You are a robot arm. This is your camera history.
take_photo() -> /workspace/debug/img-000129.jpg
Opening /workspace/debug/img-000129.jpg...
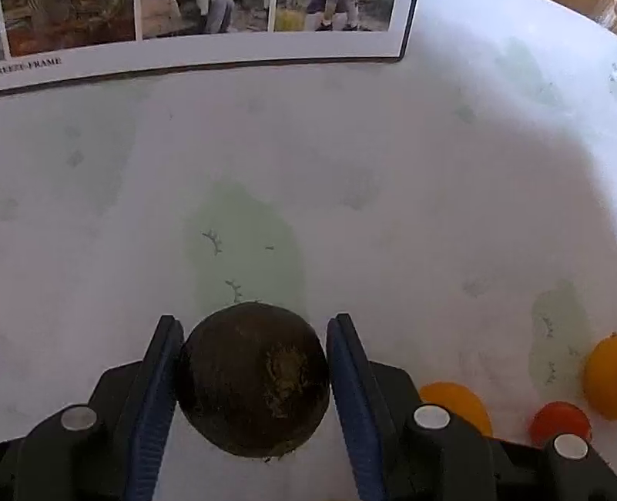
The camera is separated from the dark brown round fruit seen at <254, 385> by 10.5 cm.
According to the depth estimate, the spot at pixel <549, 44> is 31.1 cm from the camera.
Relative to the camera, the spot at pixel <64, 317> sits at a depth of 15.7 cm.
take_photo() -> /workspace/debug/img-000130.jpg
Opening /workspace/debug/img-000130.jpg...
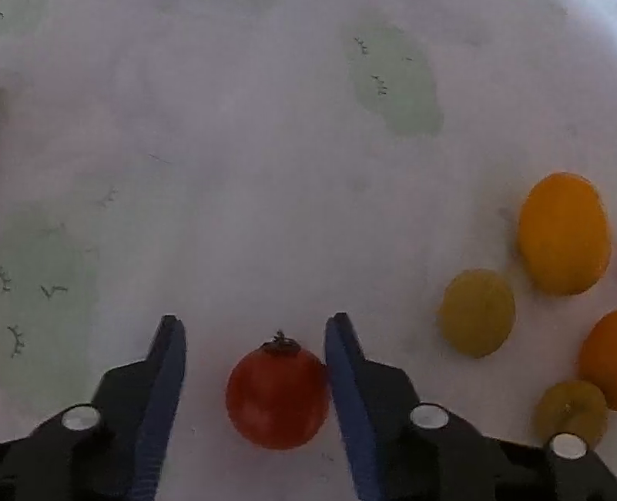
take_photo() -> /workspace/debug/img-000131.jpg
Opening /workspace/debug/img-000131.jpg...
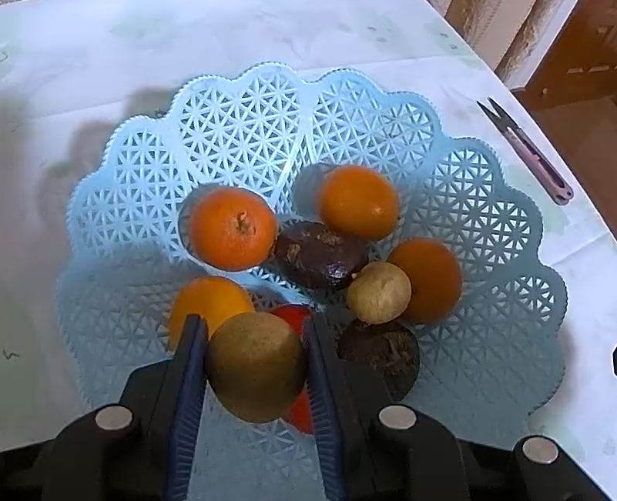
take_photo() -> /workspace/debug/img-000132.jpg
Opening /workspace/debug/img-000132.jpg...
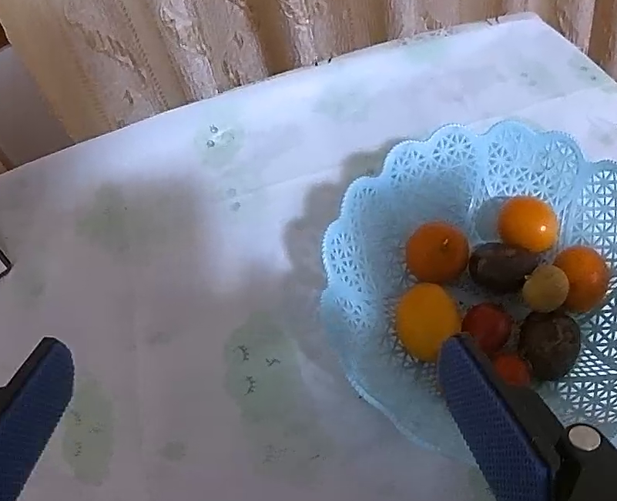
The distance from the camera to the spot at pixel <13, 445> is 7.4 cm.
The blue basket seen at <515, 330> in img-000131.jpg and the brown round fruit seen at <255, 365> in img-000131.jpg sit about 14.9 cm from each other.
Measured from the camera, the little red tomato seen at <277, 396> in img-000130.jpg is 11.6 cm away.
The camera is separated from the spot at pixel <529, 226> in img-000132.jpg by 27.5 cm.
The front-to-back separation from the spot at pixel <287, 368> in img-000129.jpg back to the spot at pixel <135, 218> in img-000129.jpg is 7.2 cm.
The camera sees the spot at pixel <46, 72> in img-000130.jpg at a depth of 16.1 cm.
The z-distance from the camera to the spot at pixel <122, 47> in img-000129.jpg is 19.7 cm.
